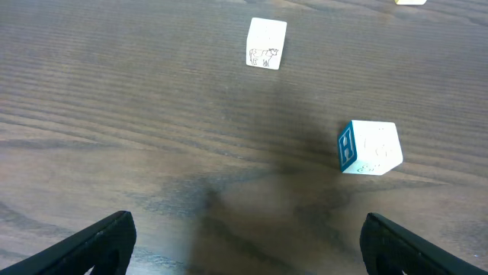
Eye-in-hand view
<question>If you slide a card upward over the picture from the bottom, which of the cube at (368,141) or the cow drawing disappears sooner?
A. the cow drawing
B. the cube</question>
<answer>B. the cube</answer>
<question>In a copy of this image mirrored left-to-right, is the cube at (368,141) to the right or left of the cow drawing?
A. right
B. left</question>
<answer>B. left</answer>
<question>If the camera image is displayed rotated a half-turn, which side, left or right, would the cube at (368,141) be on relative to the cow drawing?
A. right
B. left</question>
<answer>B. left</answer>
<question>If a loop walks image rows from top to bottom, which of the cow drawing or the cube at (368,141) does it hit first?
A. the cow drawing
B. the cube</question>
<answer>A. the cow drawing</answer>
